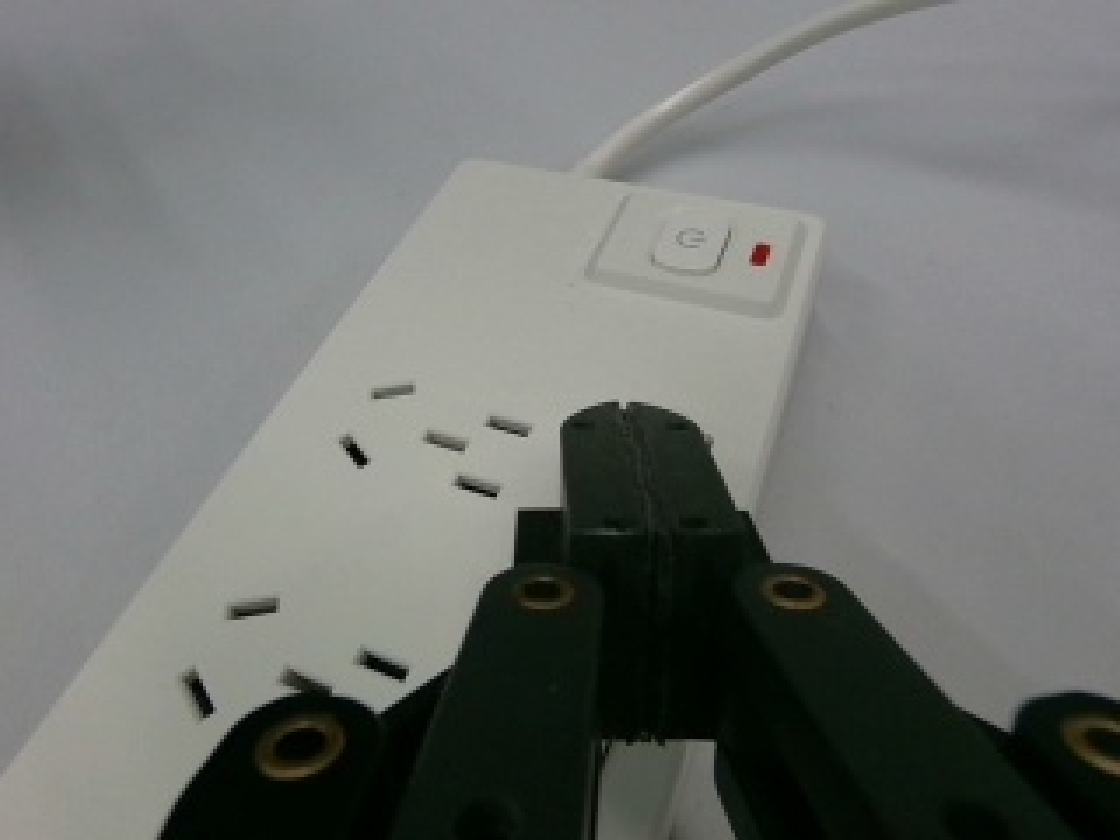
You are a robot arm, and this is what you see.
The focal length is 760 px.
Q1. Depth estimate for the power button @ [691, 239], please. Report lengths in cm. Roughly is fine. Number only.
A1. 15

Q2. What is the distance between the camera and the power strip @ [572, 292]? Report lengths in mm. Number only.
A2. 147

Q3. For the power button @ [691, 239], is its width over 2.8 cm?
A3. no

